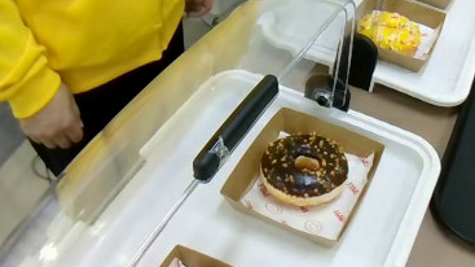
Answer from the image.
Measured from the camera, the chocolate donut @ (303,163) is 49.9 cm away.
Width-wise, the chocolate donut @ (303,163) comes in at 9.1 cm.
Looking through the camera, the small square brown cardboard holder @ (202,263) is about 41.6 cm away.
